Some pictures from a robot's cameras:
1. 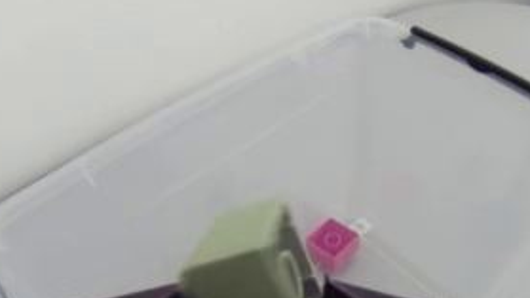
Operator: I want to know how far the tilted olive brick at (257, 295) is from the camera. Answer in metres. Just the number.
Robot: 0.087
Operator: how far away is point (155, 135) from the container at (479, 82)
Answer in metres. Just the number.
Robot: 0.188
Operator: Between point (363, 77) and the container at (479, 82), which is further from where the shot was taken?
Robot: point (363, 77)
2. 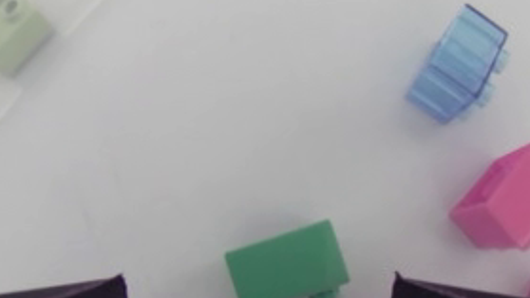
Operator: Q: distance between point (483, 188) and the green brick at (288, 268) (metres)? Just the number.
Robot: 0.072
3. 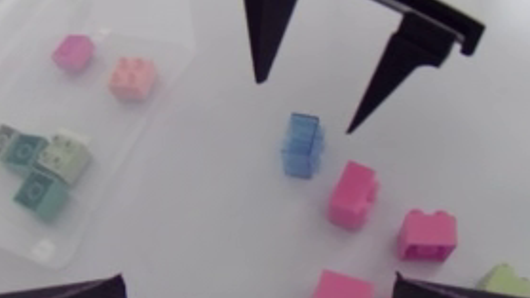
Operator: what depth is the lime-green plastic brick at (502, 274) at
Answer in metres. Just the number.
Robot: 0.214
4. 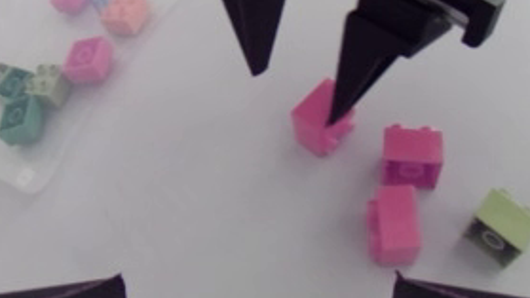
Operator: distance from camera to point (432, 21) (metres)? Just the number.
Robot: 0.150
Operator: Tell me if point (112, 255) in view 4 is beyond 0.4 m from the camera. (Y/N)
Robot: N
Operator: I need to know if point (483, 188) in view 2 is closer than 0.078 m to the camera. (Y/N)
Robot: N
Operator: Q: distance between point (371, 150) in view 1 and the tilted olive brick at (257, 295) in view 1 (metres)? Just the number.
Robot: 0.260
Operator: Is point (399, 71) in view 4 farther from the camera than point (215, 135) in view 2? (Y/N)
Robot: Y
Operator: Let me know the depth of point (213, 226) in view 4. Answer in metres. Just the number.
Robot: 0.245
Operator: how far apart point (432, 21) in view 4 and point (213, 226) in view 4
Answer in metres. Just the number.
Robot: 0.162
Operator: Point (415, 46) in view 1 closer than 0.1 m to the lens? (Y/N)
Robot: N
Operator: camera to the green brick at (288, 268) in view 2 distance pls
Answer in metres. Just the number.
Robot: 0.116
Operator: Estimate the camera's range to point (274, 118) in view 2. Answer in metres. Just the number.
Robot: 0.158
